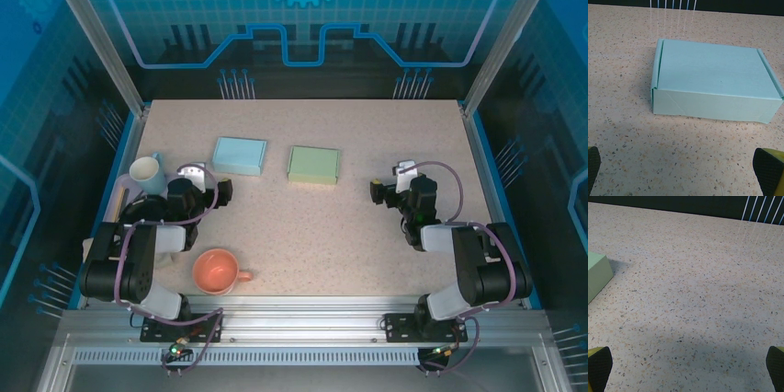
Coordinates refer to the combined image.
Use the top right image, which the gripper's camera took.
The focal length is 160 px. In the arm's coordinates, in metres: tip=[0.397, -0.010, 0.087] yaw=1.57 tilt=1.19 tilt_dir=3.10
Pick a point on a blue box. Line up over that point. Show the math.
Blue box: pixel (715, 79)
Where the gripper would land: (667, 185)
Gap right in the image ~ 0.048 m
Gap up in the image ~ 0.103 m
Image right, in the arm's axes = (cos(yaw), sin(yaw)) = (cos(1.57), sin(1.57)) = (0.001, 1.000)
Image up, in the arm's axes = (-sin(yaw), cos(yaw)) = (-1.000, 0.001)
Move = gap right * image right + gap up * image up = 0.048 * (0.001, 1.000) + 0.103 * (-1.000, 0.001) = (-0.103, 0.048) m
New position = tip + move = (0.397, -0.010) + (-0.103, 0.048) = (0.294, 0.038) m
Length of the move = sqrt((-0.103)**2 + 0.048**2) = 0.114 m
Lined up before the move (within 0.02 m)? 0.114 >= 0.02, so no
